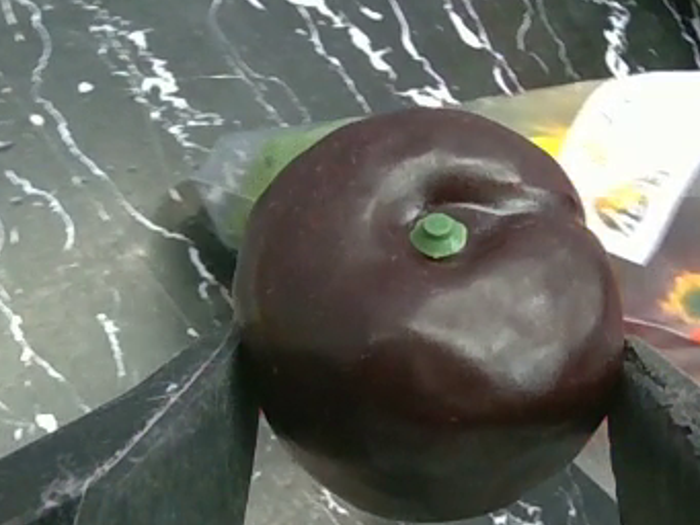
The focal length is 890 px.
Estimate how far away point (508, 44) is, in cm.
54.7
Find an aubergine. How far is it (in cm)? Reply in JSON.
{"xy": [425, 296], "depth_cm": 11.6}
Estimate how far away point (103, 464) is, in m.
0.087
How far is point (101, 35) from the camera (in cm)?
40.3
